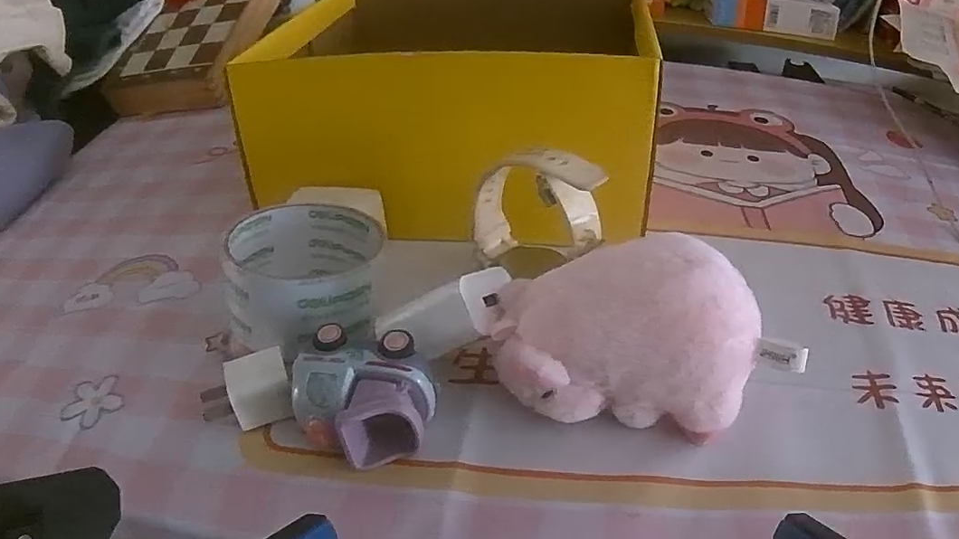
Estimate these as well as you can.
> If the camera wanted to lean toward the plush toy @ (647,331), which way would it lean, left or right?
right
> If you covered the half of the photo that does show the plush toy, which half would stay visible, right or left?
left
